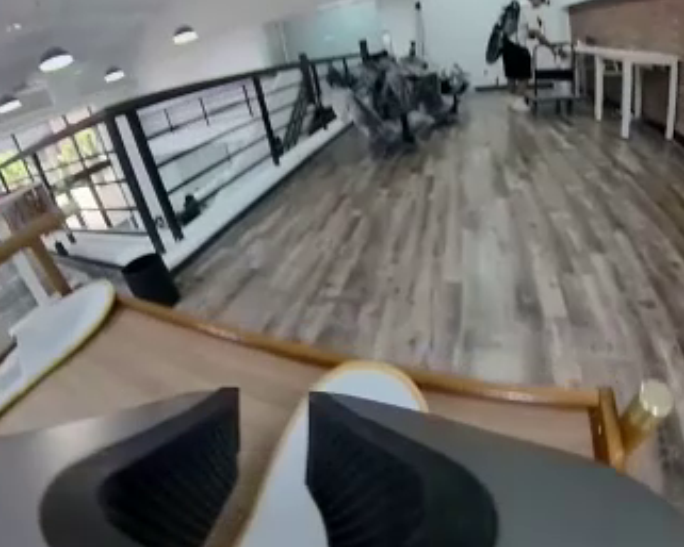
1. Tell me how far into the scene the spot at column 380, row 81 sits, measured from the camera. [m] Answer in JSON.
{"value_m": 4.133}
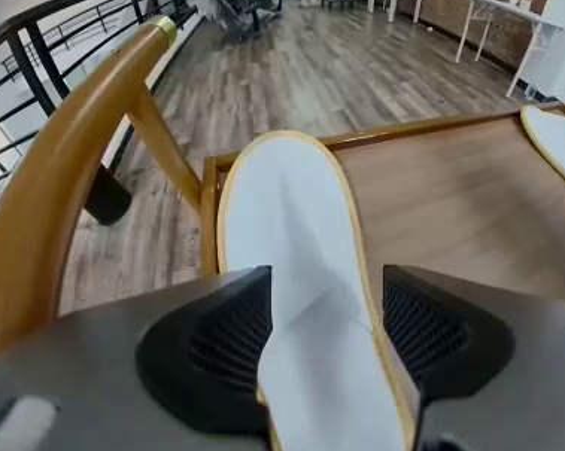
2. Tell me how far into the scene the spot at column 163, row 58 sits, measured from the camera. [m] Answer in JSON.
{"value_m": 1.953}
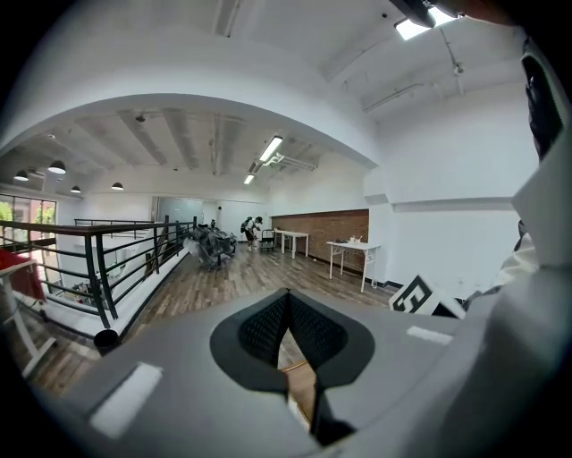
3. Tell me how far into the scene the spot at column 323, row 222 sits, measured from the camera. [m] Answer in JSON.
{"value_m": 3.639}
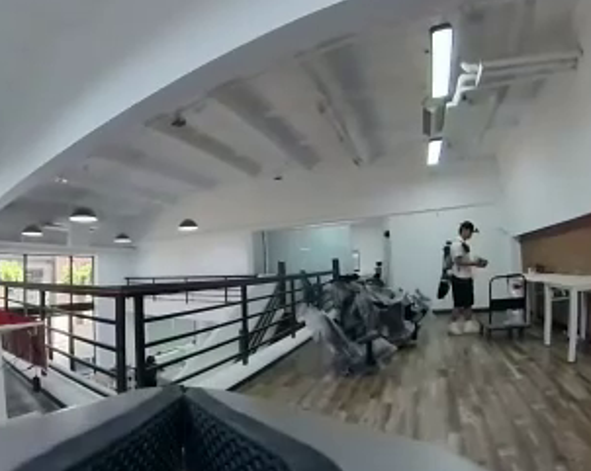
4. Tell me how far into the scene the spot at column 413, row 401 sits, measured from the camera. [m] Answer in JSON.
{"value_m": 2.235}
